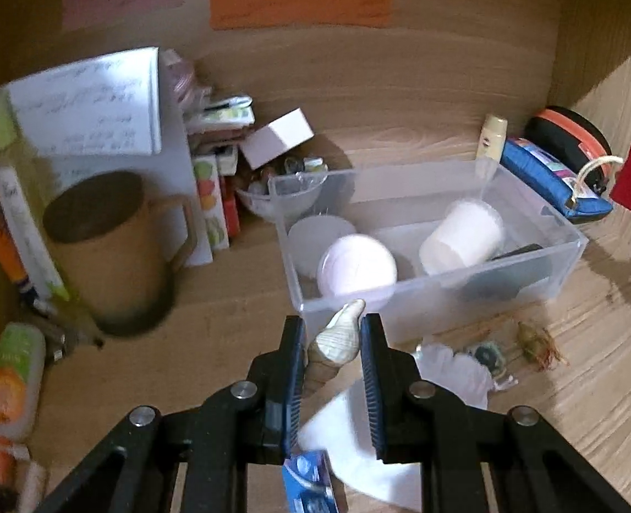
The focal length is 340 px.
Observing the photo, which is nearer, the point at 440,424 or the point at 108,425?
the point at 440,424

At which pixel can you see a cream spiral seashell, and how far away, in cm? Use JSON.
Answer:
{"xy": [338, 338], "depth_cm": 12.4}

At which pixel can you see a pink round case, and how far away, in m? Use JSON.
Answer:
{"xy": [357, 263], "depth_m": 0.247}

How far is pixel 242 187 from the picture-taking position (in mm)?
334

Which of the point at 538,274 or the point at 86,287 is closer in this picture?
the point at 86,287

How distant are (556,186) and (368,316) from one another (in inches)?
15.06

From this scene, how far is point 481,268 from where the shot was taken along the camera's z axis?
0.211 metres

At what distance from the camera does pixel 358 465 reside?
172mm

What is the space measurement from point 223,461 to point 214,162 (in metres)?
0.261

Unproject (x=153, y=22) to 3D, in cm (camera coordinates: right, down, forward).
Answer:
(-17.6, -24.2, 26.5)

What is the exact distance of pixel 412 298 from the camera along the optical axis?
8.38 inches

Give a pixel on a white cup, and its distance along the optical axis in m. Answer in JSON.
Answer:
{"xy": [461, 236], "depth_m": 0.262}

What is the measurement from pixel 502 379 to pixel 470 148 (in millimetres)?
377

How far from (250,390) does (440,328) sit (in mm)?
212

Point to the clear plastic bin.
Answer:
(569,245)

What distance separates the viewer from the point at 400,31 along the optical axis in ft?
1.101

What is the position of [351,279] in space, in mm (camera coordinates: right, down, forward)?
(26, 17, 246)

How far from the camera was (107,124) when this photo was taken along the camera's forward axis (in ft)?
0.599

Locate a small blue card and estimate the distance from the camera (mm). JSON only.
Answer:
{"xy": [311, 496], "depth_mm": 160}

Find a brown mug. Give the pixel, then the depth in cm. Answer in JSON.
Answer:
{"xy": [114, 247], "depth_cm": 20.3}

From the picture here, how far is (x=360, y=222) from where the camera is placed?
0.361 m

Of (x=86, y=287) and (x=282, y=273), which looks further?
(x=282, y=273)

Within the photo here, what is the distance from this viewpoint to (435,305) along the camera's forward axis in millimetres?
226
